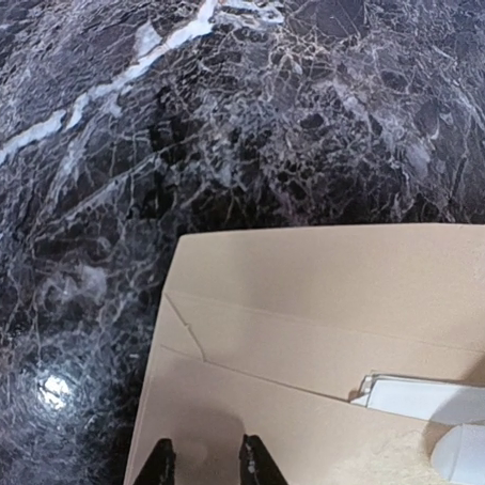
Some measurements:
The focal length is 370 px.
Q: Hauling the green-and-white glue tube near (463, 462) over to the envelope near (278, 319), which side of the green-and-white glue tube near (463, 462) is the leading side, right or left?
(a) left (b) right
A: a
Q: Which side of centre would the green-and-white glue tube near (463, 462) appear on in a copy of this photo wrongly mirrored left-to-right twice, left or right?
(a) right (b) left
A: a
